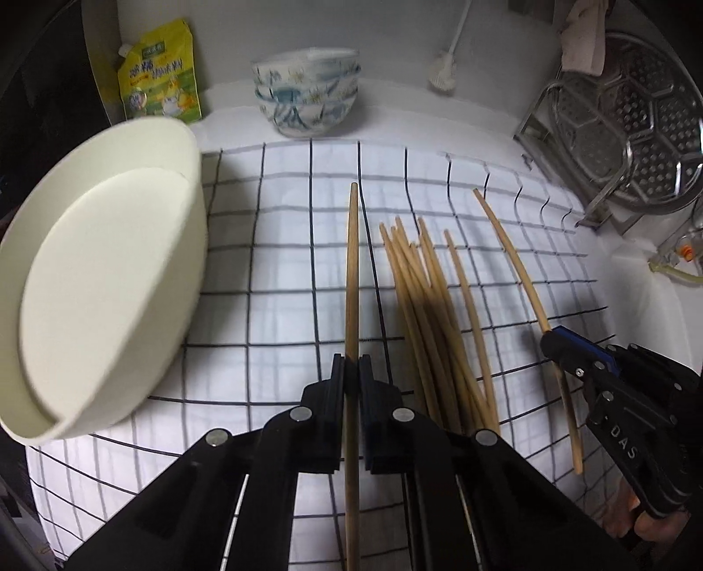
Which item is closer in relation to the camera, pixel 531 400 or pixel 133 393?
pixel 133 393

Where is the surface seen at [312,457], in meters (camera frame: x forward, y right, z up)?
(0.064, -0.011, -0.045)

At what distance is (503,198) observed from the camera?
260 millimetres

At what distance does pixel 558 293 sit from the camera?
0.740 feet

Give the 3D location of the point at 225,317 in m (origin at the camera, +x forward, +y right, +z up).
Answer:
(0.173, -0.088, -0.016)

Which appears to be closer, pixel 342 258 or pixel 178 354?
pixel 178 354

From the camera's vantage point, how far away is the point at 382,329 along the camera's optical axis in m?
0.19

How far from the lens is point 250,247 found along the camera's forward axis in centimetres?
19.9

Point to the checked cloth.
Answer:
(286,246)

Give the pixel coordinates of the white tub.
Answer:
(106, 281)

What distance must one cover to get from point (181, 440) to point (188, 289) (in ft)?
0.33

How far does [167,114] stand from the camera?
247 millimetres

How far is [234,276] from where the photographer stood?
0.19m

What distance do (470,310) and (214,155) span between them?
28.1 cm

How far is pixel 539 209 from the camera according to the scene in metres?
0.26

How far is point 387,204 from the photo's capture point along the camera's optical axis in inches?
9.36

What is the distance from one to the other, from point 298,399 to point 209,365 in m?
0.06
